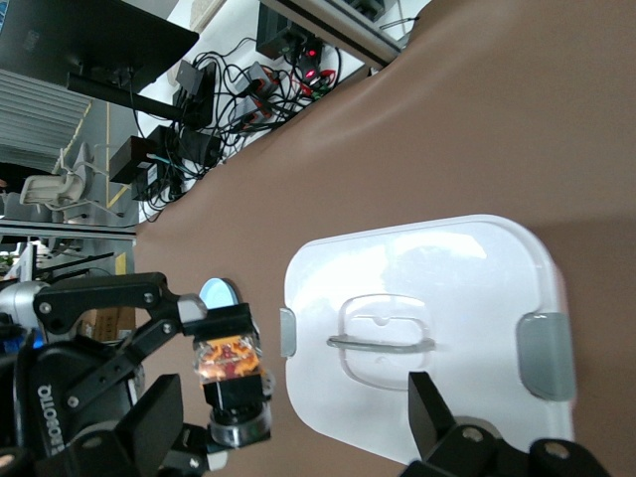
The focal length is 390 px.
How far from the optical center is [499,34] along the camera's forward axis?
0.490 meters

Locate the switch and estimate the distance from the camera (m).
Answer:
(231,363), 0.235 m

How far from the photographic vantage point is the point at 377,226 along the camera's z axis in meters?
0.615

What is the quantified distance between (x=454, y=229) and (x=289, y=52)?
0.610m

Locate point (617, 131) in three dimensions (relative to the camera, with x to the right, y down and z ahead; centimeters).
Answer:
(30.9, -11.3, 39.6)

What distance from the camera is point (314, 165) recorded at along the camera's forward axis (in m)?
0.729

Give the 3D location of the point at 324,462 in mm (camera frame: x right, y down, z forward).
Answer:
(7, 385, 660)

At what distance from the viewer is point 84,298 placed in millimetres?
222

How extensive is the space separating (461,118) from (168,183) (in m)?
0.924

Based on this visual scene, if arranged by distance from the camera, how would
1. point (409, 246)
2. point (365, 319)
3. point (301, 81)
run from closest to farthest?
point (409, 246), point (365, 319), point (301, 81)

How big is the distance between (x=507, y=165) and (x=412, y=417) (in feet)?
1.366

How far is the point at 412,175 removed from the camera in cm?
57.0

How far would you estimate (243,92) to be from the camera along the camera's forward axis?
2.802 feet

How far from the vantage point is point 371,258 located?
42.4cm

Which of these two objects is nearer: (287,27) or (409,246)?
(409,246)

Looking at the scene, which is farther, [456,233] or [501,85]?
[501,85]

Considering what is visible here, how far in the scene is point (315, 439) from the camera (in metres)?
0.680

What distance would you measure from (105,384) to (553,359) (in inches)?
12.12
